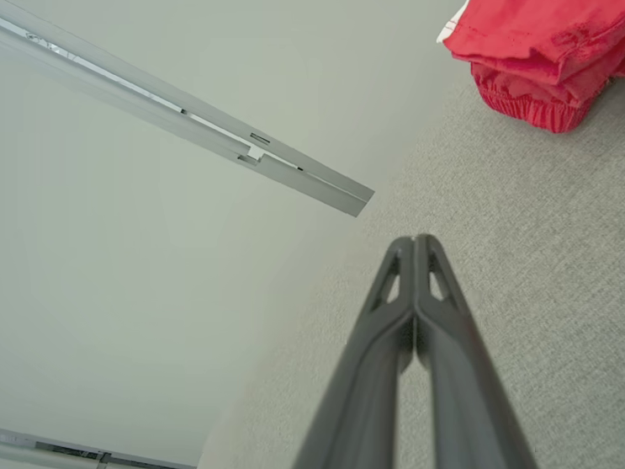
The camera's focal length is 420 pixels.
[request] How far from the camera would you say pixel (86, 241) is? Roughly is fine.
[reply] 94 centimetres
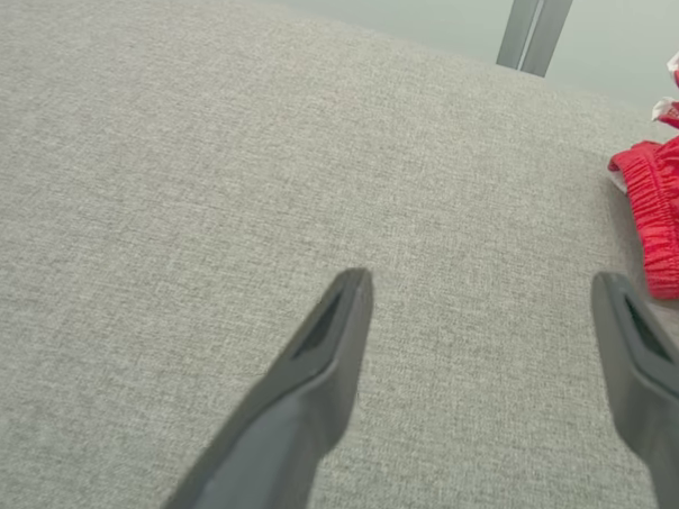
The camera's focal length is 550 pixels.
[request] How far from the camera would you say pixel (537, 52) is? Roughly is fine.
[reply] 73 centimetres
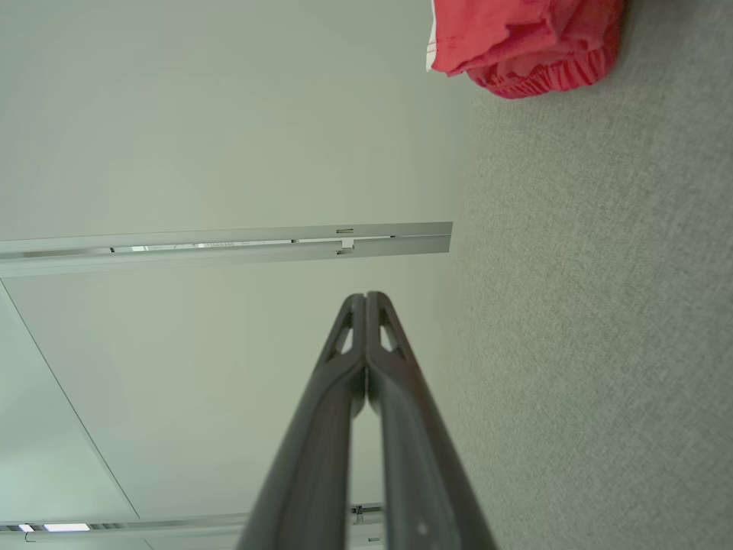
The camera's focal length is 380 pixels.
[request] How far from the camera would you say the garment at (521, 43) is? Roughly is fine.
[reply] 14 centimetres
